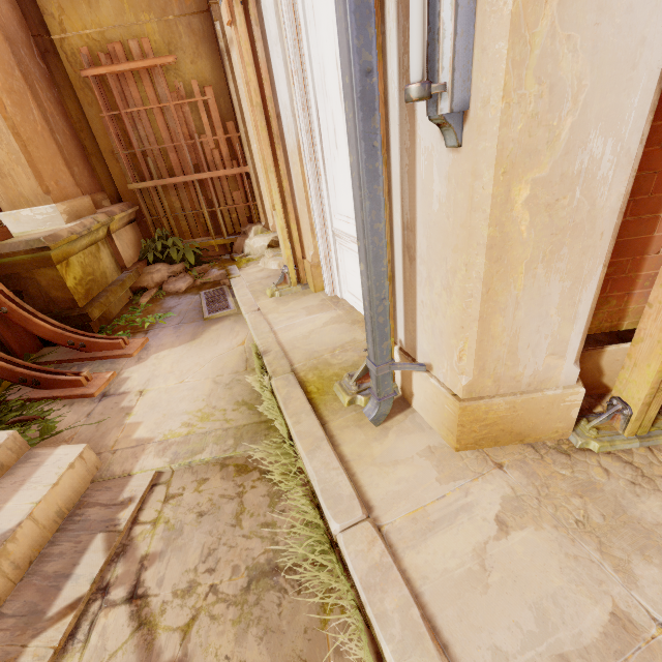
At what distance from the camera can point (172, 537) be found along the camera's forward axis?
6.77ft

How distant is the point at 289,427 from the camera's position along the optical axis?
2512mm

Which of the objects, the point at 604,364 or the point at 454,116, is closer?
the point at 454,116

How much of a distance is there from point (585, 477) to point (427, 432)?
88 cm

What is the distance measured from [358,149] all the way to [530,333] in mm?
1262

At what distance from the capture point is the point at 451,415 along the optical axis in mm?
2020

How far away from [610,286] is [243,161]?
580 centimetres

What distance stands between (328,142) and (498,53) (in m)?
2.43

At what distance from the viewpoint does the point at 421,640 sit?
1.35 meters

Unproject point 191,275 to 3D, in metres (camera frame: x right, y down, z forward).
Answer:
(-2.57, -1.02, 6.12)

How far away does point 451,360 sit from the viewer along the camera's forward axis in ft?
6.30

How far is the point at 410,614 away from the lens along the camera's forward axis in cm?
143

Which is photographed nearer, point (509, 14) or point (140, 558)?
point (509, 14)

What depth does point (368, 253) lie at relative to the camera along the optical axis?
1.74 m

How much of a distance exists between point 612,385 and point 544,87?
6.83ft

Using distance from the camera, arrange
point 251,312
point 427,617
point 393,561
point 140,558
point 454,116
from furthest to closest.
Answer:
1. point 251,312
2. point 140,558
3. point 393,561
4. point 427,617
5. point 454,116

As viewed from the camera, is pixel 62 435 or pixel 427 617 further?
pixel 62 435

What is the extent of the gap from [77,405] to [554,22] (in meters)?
4.32

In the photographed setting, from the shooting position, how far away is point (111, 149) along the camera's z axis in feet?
19.0

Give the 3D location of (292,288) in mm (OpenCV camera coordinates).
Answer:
(-543, -601, 4637)

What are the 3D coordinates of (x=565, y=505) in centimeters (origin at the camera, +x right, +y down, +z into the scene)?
(124, 92, 175)

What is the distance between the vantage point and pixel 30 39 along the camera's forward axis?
190 inches

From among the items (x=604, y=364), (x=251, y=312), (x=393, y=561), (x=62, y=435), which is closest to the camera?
(x=393, y=561)
